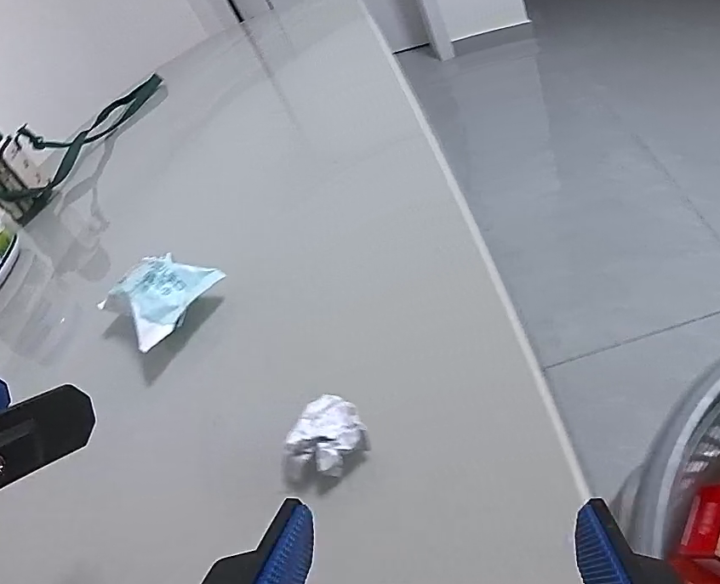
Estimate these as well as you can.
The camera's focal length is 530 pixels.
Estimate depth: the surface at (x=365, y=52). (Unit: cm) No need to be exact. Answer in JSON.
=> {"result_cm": 58}
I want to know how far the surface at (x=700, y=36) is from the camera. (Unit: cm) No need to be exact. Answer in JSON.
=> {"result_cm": 174}
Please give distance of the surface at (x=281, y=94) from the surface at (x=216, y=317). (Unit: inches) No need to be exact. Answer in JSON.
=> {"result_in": 13}
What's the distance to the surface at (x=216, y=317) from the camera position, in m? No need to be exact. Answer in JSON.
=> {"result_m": 0.35}
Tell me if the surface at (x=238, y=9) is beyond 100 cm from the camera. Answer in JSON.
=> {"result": true}
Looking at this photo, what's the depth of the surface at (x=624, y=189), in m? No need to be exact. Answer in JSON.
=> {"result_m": 1.28}
